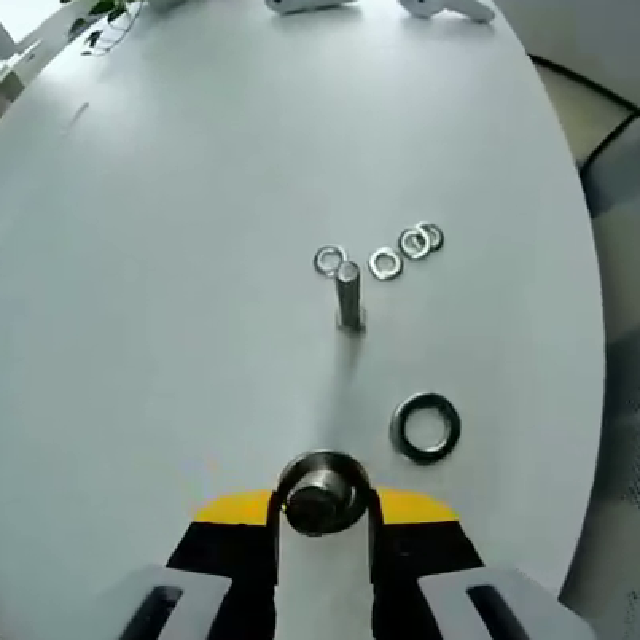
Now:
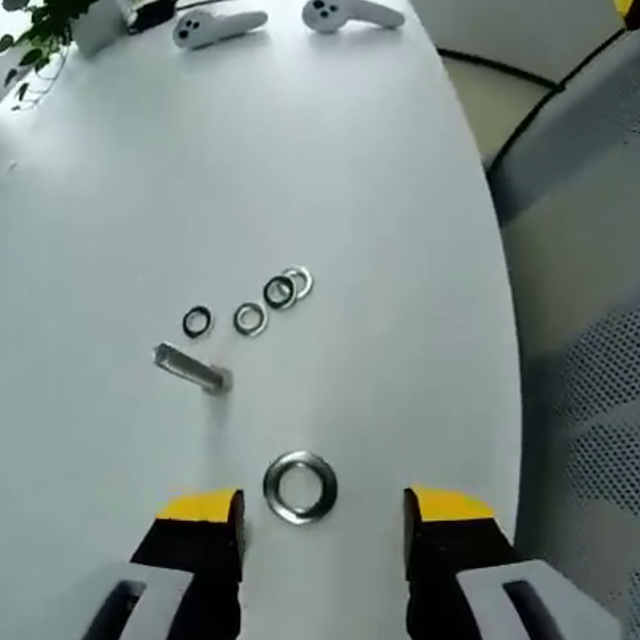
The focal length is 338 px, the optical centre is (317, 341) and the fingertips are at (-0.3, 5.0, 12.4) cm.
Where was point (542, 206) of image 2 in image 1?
[619, 210]
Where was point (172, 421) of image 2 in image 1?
[299, 355]
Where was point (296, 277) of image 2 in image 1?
[428, 232]
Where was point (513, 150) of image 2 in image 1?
[599, 159]
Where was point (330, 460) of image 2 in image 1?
[456, 405]
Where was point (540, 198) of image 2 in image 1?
[618, 204]
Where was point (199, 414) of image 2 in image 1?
[330, 351]
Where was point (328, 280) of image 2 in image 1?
[456, 240]
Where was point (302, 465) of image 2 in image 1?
[432, 406]
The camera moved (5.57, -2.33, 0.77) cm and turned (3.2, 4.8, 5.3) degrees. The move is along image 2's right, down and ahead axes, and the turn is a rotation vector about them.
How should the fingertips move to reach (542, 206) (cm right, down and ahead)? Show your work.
Same point in image 1: (619, 210)
Lens distortion: too large to triangulate
Depth ~ 17.5 cm
Right of the camera ~ 14.9 cm
Down from the camera ~ -9.0 cm
Offset = (right, down, depth) - fingertips = (14.9, -9.0, 17.5) - (-0.3, 5.0, 12.4) = (15.2, -14.0, 5.1) cm
If I closed now, would that point be between the fingertips? no
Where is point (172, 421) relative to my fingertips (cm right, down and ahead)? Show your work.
Same point in image 1: (299, 355)
Lens distortion: too large to triangulate
Depth ~ 16.9 cm
Right of the camera ~ -7.9 cm
Down from the camera ~ 4.4 cm
Offset = (right, down, depth) - fingertips = (-7.9, 4.4, 16.9) - (-0.3, 5.0, 12.4) = (-7.6, -0.6, 4.5) cm
If I closed now, would that point be between the fingertips? no
